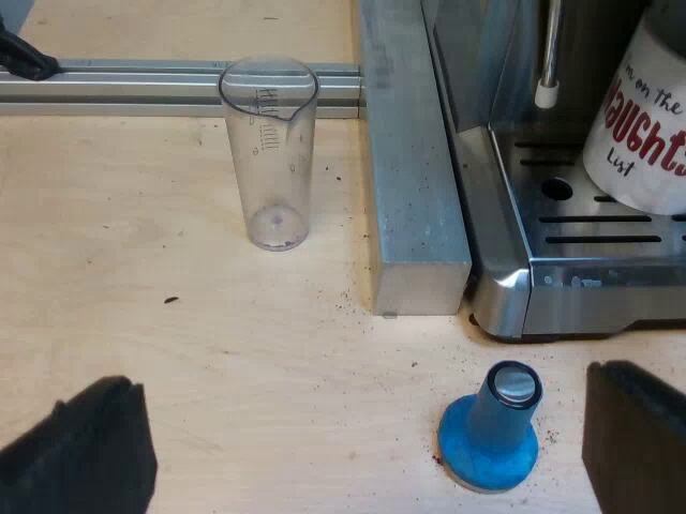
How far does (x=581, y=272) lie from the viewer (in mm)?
345

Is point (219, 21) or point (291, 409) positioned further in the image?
point (219, 21)

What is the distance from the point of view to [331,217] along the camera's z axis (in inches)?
16.86

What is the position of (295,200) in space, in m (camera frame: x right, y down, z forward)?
(-0.033, -0.042, 0.380)

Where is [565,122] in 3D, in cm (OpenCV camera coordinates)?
(13.5, -9.5, 41.3)

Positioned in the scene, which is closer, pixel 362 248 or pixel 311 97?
pixel 311 97

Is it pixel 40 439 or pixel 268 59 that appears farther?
pixel 268 59

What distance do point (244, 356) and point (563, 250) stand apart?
183mm

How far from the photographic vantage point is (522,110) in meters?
0.407

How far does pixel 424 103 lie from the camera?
42.9 centimetres

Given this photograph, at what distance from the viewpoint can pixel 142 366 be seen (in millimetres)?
353

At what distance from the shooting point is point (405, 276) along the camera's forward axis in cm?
35.5

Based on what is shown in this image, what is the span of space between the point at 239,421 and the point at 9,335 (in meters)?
0.139

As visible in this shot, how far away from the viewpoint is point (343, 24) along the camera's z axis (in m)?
0.565

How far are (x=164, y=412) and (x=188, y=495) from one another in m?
0.046

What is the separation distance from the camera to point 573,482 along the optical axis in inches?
12.96

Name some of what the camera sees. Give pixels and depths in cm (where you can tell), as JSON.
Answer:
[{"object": "clear measuring glass", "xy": [270, 150]}, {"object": "metal block", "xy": [413, 183], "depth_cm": 38.3}, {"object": "aluminium rail", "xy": [161, 86], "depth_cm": 46.6}, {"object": "blue tamper", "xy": [491, 428], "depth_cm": 29.4}, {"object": "white mug", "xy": [643, 122], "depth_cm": 33.8}, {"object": "espresso machine", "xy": [515, 161], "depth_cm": 39.4}]

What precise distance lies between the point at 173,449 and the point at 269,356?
0.070m
